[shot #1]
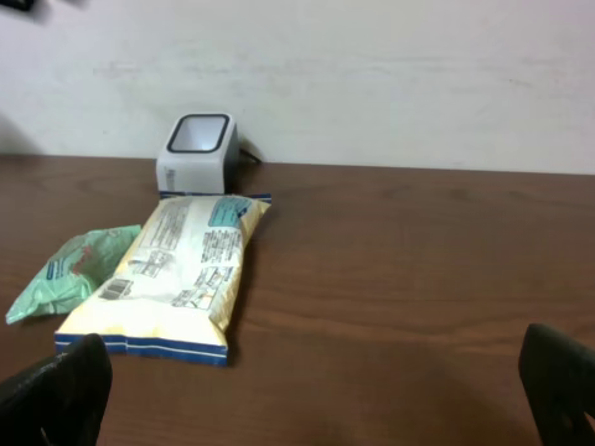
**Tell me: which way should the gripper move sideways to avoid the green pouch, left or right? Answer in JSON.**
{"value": "right"}

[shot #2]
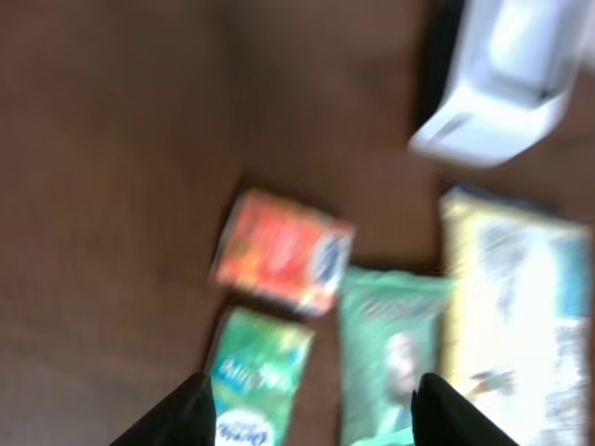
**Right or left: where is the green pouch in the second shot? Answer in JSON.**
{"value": "right"}

